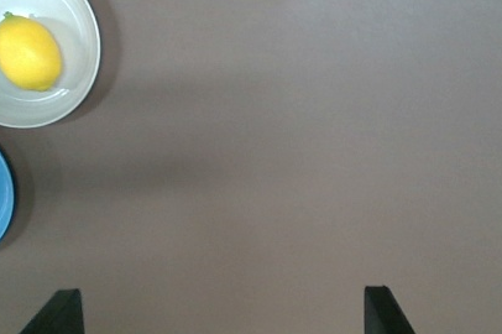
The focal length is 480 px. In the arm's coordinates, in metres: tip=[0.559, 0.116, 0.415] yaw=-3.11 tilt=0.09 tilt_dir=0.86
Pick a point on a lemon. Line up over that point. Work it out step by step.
Lemon: pixel (26, 53)
Spot straight below the gripper: (265, 105)
Error right in the picture ≈ -0.251 m
Error up in the picture ≈ 0.066 m
Picture right, in the arm's axes = (cos(yaw), sin(yaw)) = (cos(-3.11), sin(-3.11)) = (-1.000, -0.032)
Picture up, in the arm's axes = (-sin(yaw), cos(yaw)) = (0.032, -1.000)
Move = error right × picture right + error up × picture up = -0.251 × (-1.000, -0.032) + 0.066 × (0.032, -1.000) = (0.253, -0.058) m
Target = tip + move = (0.559, 0.116) + (0.253, -0.058) = (0.812, 0.058) m
Length of the move = √(0.253² + (-0.058)²) = 0.260 m
Lined up to begin with (within 0.02 m)? 0.260 ≥ 0.02, so no
